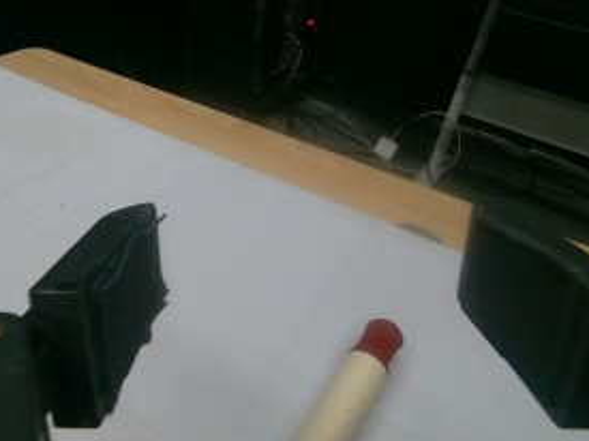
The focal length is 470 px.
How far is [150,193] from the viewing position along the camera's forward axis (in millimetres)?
355

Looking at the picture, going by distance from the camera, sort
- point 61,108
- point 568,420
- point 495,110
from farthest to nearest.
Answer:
point 495,110
point 61,108
point 568,420

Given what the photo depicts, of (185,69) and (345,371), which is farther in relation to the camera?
(185,69)

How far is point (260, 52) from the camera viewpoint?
1.73 meters

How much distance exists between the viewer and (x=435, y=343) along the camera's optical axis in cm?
27.8

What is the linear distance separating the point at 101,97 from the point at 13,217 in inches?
9.10

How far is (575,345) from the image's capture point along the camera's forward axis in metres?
0.07

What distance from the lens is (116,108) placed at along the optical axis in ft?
1.60

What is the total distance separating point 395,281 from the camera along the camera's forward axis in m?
0.32

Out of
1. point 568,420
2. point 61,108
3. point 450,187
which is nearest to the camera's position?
point 568,420

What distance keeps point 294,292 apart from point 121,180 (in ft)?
0.56

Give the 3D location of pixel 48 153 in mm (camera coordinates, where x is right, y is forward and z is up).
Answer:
(-207, 381, 57)

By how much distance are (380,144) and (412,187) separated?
1.36m

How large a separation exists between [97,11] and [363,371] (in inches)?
57.42

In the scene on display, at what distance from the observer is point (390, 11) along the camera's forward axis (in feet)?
5.41

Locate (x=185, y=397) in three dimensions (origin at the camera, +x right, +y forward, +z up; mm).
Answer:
(-55, 232, -89)

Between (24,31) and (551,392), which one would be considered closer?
(551,392)

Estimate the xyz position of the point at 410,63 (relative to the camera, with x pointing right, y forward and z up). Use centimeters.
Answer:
(40.8, 166.8, 55.9)

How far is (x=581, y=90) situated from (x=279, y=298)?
1.46 meters

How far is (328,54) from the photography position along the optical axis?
76.62 inches

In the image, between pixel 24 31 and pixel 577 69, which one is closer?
pixel 24 31

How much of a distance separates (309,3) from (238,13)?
514 mm

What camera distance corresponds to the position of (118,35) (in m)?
1.40
